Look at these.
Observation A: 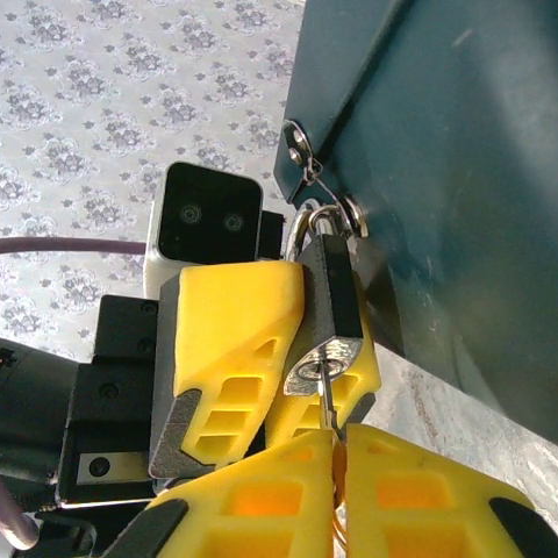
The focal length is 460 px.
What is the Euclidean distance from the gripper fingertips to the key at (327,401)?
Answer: 0.7 inches
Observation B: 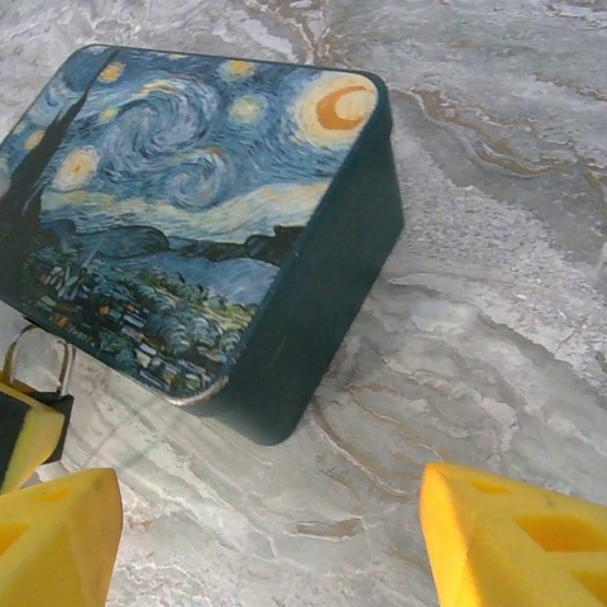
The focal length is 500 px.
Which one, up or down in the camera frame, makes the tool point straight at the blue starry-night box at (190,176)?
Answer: up
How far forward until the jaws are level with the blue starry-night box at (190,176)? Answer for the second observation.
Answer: 4.3 inches
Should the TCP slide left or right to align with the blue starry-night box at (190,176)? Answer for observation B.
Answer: left
